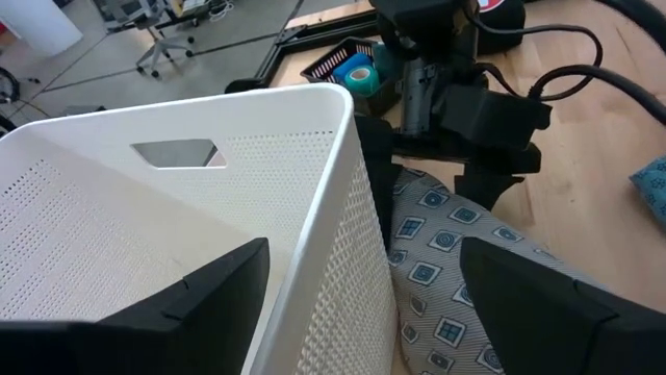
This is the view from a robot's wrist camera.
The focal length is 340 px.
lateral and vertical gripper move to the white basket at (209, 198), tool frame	left by 4.3 inches; down by 1.6 inches
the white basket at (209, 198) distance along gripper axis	5.9 inches
